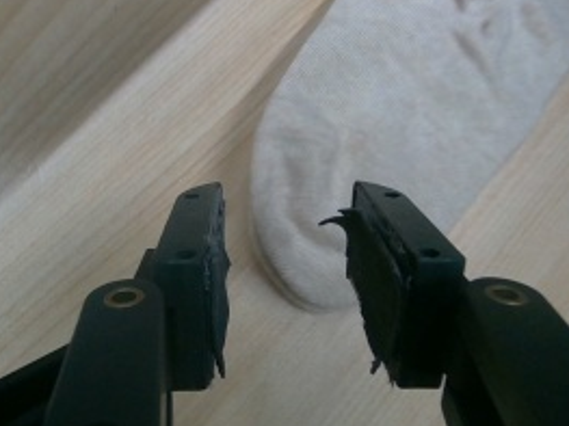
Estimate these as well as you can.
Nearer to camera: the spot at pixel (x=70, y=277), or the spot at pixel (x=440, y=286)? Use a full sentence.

Looking at the spot at pixel (x=70, y=277) and the spot at pixel (x=440, y=286), the camera sits closer to the spot at pixel (x=440, y=286).

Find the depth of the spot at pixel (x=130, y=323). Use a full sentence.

The distance between the lens and the spot at pixel (x=130, y=323) is 2.6 in.

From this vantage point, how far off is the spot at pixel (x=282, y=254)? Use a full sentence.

Seen from the camera, the spot at pixel (x=282, y=254) lies at a depth of 6.1 in.

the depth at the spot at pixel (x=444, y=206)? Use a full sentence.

Along the camera's viewing axis, the spot at pixel (x=444, y=206) is 6.8 in out.

